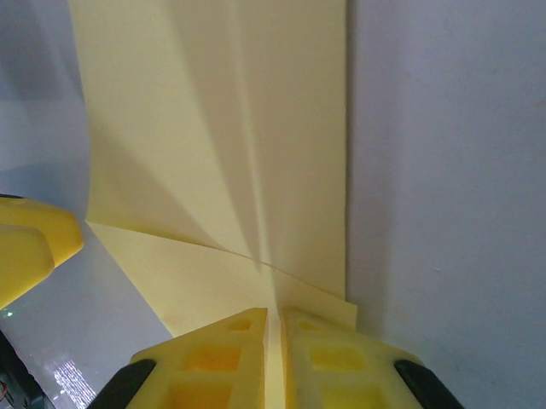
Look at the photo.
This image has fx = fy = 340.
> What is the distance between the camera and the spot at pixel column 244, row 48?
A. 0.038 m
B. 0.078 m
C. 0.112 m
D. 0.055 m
B.
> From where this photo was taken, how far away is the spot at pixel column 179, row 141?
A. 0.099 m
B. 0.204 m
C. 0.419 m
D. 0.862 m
A.
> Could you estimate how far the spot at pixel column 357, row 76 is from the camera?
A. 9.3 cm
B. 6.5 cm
B.
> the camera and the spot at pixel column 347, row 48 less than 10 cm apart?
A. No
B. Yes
B.
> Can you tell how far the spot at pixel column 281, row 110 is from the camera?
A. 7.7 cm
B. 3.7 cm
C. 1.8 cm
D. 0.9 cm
A.
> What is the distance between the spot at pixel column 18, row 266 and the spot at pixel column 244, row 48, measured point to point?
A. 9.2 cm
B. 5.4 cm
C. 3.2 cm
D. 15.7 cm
A.
